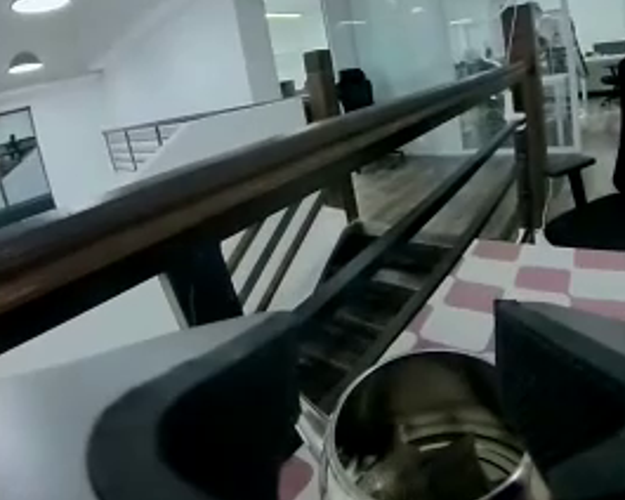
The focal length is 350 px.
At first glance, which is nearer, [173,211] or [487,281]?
[173,211]

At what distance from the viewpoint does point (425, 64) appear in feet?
11.155

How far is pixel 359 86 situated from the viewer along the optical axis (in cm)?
365.5

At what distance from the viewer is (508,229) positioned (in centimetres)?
121.1

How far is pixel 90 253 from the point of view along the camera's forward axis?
274 mm

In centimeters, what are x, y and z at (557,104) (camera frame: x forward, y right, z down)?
(262.8, 230.1, -125.2)

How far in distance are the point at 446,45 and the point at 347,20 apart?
131.9 cm

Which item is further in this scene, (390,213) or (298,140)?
(390,213)

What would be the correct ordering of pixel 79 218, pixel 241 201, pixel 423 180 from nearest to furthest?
pixel 79 218 → pixel 241 201 → pixel 423 180

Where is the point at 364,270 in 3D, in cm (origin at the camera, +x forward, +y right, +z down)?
(55.4, 7.8, 3.2)

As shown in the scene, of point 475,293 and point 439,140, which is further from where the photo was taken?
point 439,140

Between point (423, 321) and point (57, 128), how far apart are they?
22.720 feet

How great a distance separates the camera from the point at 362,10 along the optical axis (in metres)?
3.515

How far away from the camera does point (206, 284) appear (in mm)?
372

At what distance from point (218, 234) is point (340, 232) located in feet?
7.562

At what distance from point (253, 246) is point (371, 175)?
1.870 meters

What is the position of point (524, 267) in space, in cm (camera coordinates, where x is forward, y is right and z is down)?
(52.5, 33.7, 4.6)

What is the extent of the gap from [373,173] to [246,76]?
1.652m

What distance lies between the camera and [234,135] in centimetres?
201.1

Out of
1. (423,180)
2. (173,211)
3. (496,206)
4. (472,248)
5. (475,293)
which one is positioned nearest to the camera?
(173,211)

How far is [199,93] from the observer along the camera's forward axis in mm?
3544

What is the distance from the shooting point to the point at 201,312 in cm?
37.6

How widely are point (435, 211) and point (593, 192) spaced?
2252mm
